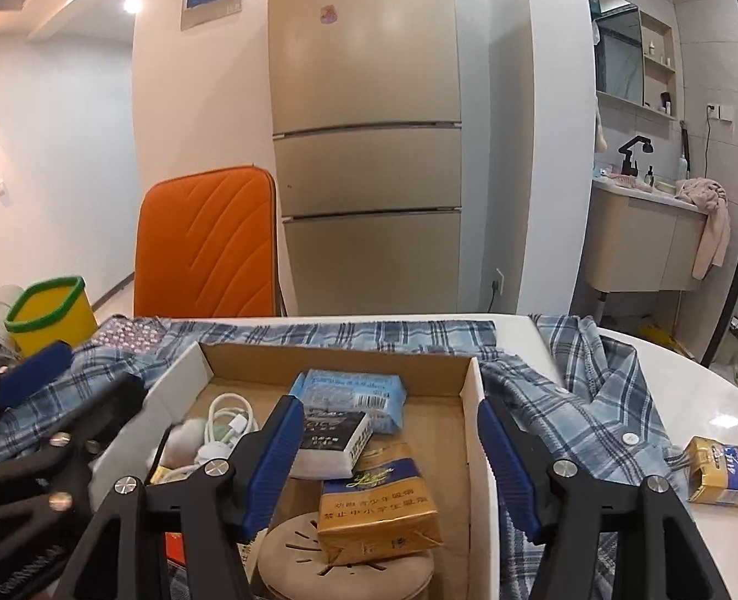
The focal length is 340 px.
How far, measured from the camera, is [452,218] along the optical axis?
917 millimetres

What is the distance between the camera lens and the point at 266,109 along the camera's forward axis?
1216mm

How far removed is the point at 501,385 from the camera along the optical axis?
8.90 inches

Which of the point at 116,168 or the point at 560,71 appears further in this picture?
the point at 116,168

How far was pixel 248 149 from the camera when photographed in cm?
129.8

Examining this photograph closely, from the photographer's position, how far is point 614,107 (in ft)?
3.55

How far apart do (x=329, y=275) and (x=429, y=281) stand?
0.30m

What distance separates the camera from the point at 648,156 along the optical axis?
3.704 ft

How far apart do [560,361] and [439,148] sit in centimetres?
72.7

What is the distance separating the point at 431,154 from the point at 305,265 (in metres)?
0.48

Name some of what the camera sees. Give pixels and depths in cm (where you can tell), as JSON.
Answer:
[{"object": "cardboard box", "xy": [454, 464], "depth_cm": 19.7}, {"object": "round beige lid", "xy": [337, 569], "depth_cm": 10.6}, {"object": "blue tissue pack", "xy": [351, 390], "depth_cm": 23.1}, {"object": "blue plaid shirt", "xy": [584, 410], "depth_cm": 19.0}, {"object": "small gold pack", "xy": [724, 470]}, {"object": "black tissue pack", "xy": [331, 437], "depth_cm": 17.5}]

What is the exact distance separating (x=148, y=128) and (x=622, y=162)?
2.31m

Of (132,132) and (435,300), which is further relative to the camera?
(132,132)

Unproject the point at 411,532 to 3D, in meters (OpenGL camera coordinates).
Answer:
(0.016, -0.095, -0.114)

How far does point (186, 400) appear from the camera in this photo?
0.819ft

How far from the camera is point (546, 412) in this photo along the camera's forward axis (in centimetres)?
19.1

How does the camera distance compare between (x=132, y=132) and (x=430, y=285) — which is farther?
(x=132, y=132)

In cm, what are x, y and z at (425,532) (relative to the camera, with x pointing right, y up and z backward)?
(2.2, -9.6, -11.4)
